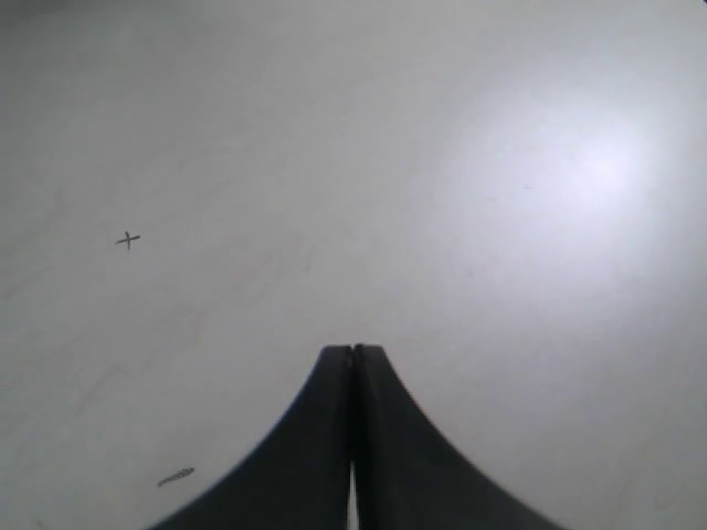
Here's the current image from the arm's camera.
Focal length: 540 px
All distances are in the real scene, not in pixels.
The spot at pixel [693, 316] to the spot at pixel [631, 81], how far? Answer: About 9.1 inches.
Taking 20 inches as the threshold, is the spot at pixel [693, 316] beyond it from the camera? True or false? Answer: False.
What's the depth to the spot at pixel [476, 239]? Answer: About 12.7 inches.
What's the depth of the spot at pixel [111, 52] in this frame? Answer: About 11.9 inches.
Which is nearer to the camera, would you say: the spot at pixel [451, 437] or the spot at pixel [335, 113]? Answer: The spot at pixel [451, 437].
Do you think the spot at pixel [631, 81] or the spot at pixel [250, 370] is closer to the camera? Answer: The spot at pixel [250, 370].
Length of the straight line joining the spot at pixel [476, 239] and the spot at pixel [451, 437]? Answer: About 4.7 inches.
